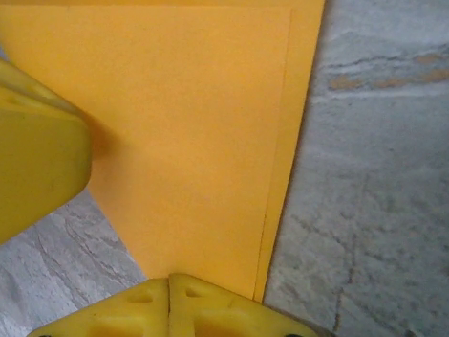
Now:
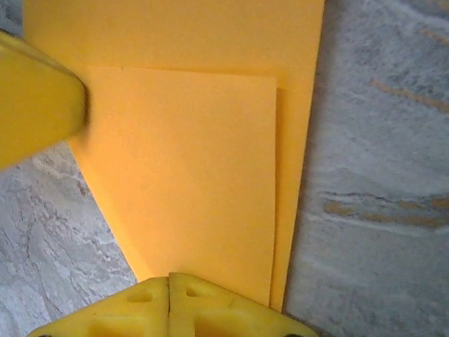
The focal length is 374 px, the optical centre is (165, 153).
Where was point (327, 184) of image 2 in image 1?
[331, 56]
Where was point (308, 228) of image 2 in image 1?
[312, 113]
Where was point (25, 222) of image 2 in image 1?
hidden
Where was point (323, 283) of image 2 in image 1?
[332, 175]
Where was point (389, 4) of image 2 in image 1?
out of view
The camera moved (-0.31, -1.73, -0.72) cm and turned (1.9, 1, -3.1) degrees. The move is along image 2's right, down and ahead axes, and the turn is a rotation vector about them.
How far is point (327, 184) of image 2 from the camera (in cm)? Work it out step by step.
Same point in image 1: (331, 56)
Lens distortion: small
Corrected for the turn = (331, 56) rotated by (-1.9, -1, 3.1) degrees = (327, 79)
Disparity in y = 79 - 184 = -105 px
Pixels from centre = 79 - 153 = -74 px
Depth = (focal length * move down - pixels from centre * move ahead) / disparity = (374 * (-1.73) - (-74) * (-0.72)) / (-105) = (-647.02 - 53.28) / (-105) = -700.3 / (-105) = 6.7 cm
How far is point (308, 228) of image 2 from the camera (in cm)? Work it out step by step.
Same point in image 1: (312, 113)
Lens distortion: small
Corrected for the turn = (312, 113) rotated by (-1.9, -1, 3.1) degrees = (306, 133)
Disparity in y = 133 - 228 = -95 px
Pixels from centre = 133 - 153 = -20 px
Depth = (focal length * move down - pixels from centre * move ahead) / disparity = (374 * (-1.73) - (-20) * (-0.72)) / (-95) = (-647.02 - 14.4) / (-95) = -661.42 / (-95) = 7.0 cm
